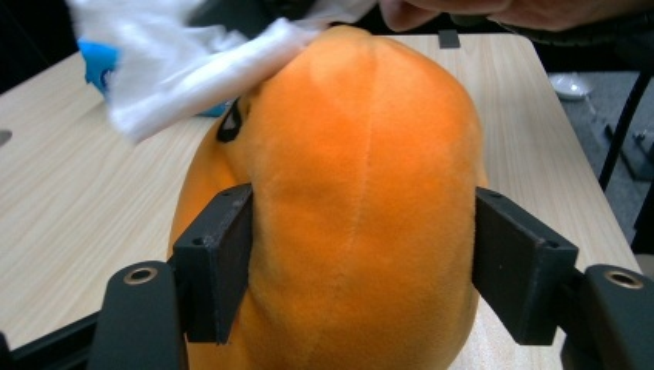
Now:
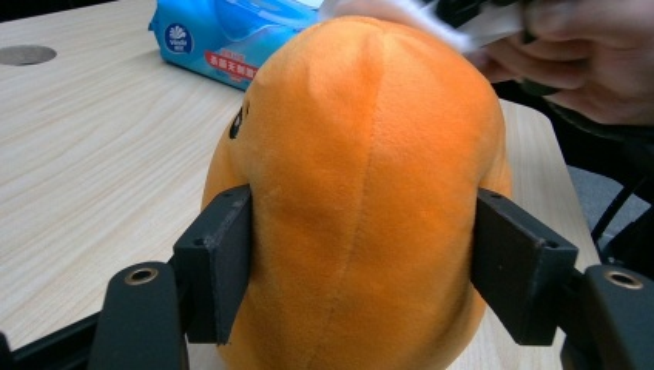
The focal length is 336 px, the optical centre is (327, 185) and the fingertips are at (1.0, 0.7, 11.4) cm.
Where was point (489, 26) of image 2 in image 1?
out of view
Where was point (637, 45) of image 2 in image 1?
out of view
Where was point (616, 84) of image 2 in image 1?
out of view
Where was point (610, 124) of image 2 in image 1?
[567, 28]
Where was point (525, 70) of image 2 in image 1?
[440, 6]
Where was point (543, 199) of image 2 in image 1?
[530, 139]
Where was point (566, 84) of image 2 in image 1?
[493, 6]
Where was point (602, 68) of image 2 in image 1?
out of view
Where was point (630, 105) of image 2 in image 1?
[580, 4]
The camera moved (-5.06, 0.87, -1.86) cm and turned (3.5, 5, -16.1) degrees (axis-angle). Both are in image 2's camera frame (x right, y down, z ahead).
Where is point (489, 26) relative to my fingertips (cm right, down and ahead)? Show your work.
Same point in image 1: out of view, so can't triangulate
Estimated depth ~ 13.5 cm
Right of the camera = (x - centre x) * depth / focal length = (489 - 327) * 13.5 / 336 = 6.5 cm
Down from the camera = (y - centre y) * depth / focal length = (26 - 185) * 13.5 / 336 = -6.4 cm
From the fingertips = (right, down, depth) - fingertips = (6.5, -6.4, 13.5) - (1.0, 0.7, 11.4) = (5.5, -7.1, 2.1) cm
Between the fingers? no
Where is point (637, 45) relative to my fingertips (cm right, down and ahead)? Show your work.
Same point in image 1: out of view, so can't triangulate
Estimated depth ~ 15.3 cm
Right of the camera ~ 14.3 cm
Down from the camera ~ -6.4 cm
From the fingertips = (right, down, depth) - fingertips = (14.3, -6.4, 15.3) - (1.0, 0.7, 11.4) = (13.3, -7.1, 3.9) cm
Between the fingers? no
